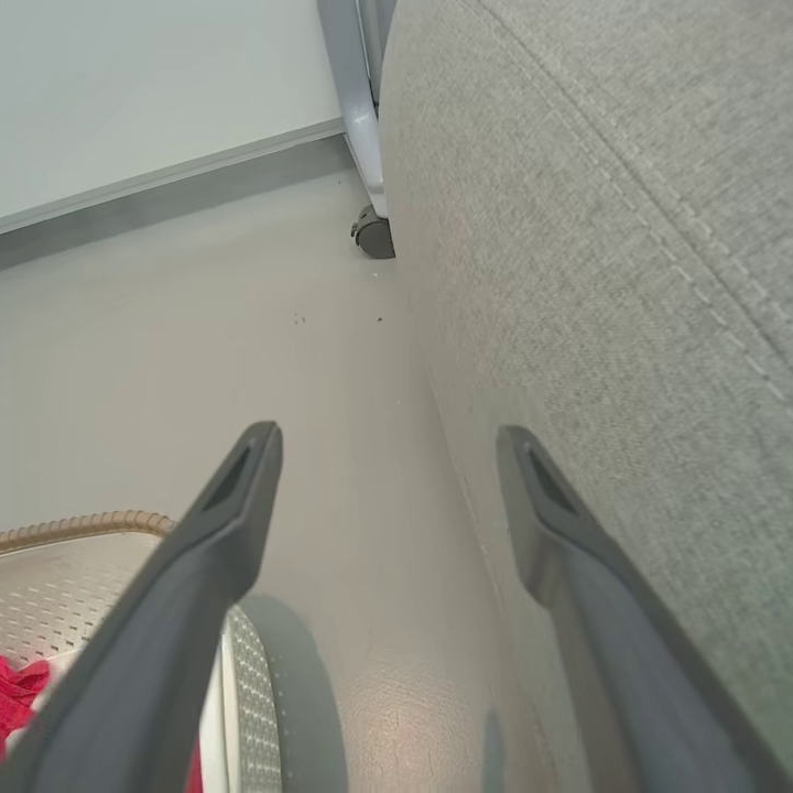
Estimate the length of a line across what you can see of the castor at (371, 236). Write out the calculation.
Physical size ≈ 5.7 cm
Edge pixels: (365, 207), (376, 259)
Apparent size = √((376 - 365)² + (259 - 207)²) = 53 px
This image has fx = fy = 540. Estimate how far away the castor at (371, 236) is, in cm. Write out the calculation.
Depth = focal length × physical size / apparent size = 540 × 5.7 / 53 = 58.1 cm
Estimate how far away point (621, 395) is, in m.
0.124
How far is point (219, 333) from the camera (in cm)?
59.4
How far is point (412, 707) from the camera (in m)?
0.354
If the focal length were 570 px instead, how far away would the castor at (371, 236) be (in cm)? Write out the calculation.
Depth = focal length × physical size / apparent size = 570 × 5.7 / 53 = 61.3 cm
